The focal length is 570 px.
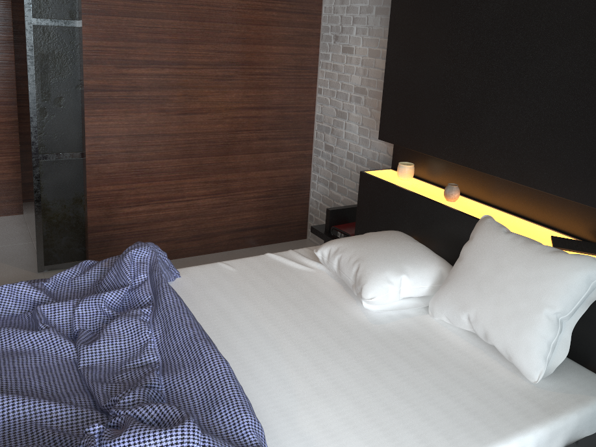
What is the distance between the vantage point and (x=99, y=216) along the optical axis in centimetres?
339

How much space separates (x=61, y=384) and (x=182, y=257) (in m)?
2.14

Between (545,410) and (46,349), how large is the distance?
150 cm

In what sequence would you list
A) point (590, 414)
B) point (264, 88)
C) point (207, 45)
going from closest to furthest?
1. point (590, 414)
2. point (207, 45)
3. point (264, 88)

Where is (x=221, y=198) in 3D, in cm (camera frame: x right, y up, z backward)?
(-50, 16, -376)

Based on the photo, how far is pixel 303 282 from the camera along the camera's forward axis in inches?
98.5

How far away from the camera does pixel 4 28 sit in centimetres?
387

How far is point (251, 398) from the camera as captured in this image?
5.72 ft

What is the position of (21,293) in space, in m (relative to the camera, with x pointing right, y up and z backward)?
(-0.94, -0.24, -2.00)

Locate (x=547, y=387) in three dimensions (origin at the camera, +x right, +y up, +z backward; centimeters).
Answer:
(79, -52, -188)

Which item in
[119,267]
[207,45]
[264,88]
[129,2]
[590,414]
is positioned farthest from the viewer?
[264,88]

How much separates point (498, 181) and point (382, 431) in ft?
4.42

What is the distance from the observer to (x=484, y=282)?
81.0 inches

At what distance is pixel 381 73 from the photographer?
3.24 m

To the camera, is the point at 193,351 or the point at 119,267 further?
the point at 119,267

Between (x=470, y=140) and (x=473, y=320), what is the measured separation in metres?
0.85

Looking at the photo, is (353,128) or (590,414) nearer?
(590,414)

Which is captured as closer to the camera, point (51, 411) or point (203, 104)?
point (51, 411)

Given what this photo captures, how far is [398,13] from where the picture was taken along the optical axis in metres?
2.79

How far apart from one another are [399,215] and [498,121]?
69 centimetres

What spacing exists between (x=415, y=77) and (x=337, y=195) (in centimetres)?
122

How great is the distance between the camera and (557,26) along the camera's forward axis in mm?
2061

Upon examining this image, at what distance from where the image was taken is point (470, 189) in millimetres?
2689
